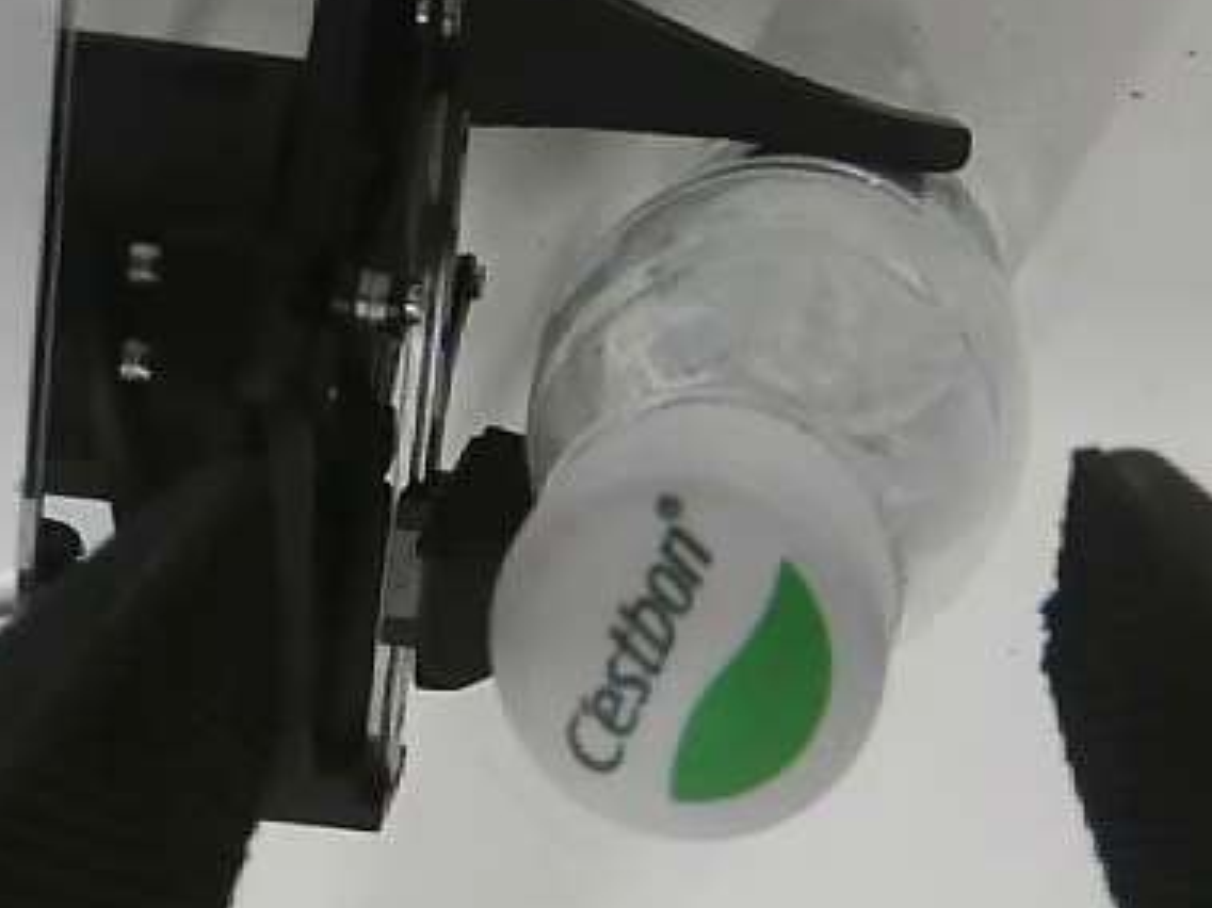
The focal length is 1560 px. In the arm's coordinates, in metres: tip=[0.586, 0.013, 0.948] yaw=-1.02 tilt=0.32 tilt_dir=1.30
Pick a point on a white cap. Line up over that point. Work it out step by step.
White cap: pixel (695, 602)
Going straight down, the gripper lands at: (670, 576)
Offset right in the image ≈ 0.002 m
Offset up in the image ≈ 0.000 m
Image right, in the arm's axes = (cos(yaw), sin(yaw)) = (cos(-1.02), sin(-1.02)) = (0.523, -0.852)
Image up, in the arm's axes = (-sin(yaw), cos(yaw)) = (0.852, 0.523)
Move = offset right × image right + offset up × image up = 0.002 × (0.523, -0.852) + 0.000 × (0.852, 0.523) = (0.001, -0.002) m
Goal = tip + move = (0.586, 0.013) + (0.001, -0.002) = (0.587, 0.011) m
Distance to move = √(0.001² + (-0.002)²) = 0.002 m
Lined up already (within 0.02 m)? 0.002 < 0.02, so yes
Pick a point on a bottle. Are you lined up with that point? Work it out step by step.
Bottle: pixel (775, 404)
Going straight down, the gripper lands at: (670, 576)
Offset right in the image ≈ 0.005 m
Offset up in the image ≈ 0.008 m
Image right, in the arm's axes = (cos(yaw), sin(yaw)) = (cos(-1.02), sin(-1.02)) = (0.523, -0.852)
Image up, in the arm's axes = (-sin(yaw), cos(yaw)) = (0.852, 0.523)
Move = offset right × image right + offset up × image up = 0.005 × (0.523, -0.852) + 0.008 × (0.852, 0.523) = (0.009, 0.000) m
Goal = tip + move = (0.586, 0.013) + (0.009, 0.000) = (0.595, 0.013) m
Distance to move = √(0.009² + 0.000²) = 0.009 m
Lined up (within 0.02 m)? 0.009 < 0.02, so yes
